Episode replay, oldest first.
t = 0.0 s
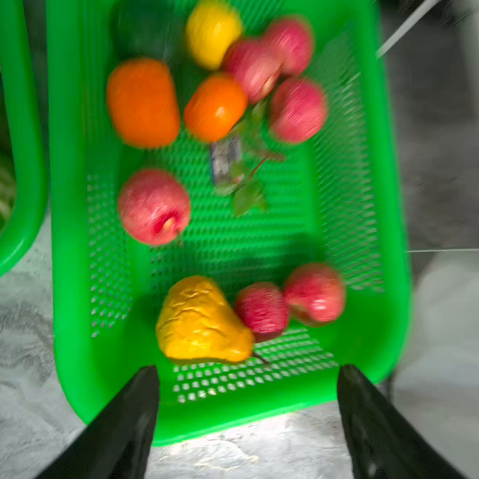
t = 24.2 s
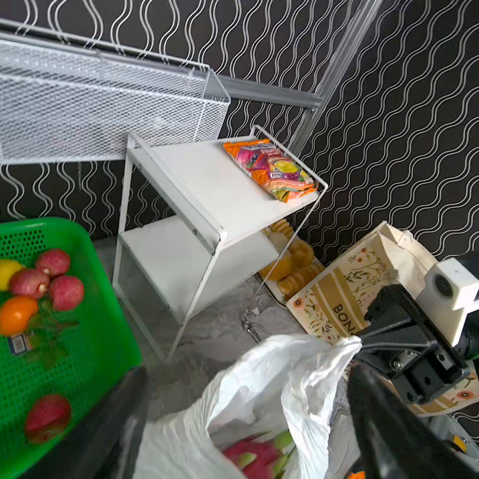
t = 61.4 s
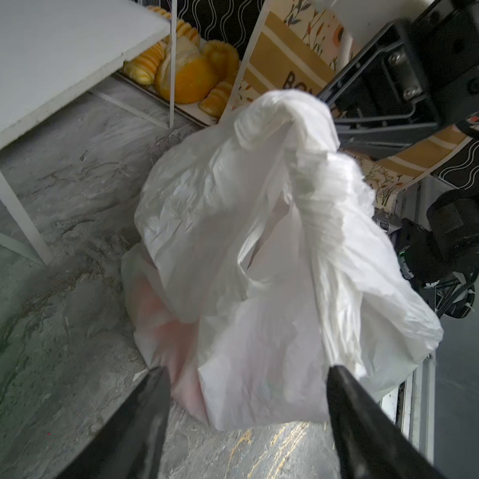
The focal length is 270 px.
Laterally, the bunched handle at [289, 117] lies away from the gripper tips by 0.02 metres to the right.
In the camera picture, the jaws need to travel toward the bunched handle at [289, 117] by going up.
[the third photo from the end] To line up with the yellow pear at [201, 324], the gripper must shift left.
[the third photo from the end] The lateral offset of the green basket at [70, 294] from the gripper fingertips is 0.11 metres to the left.
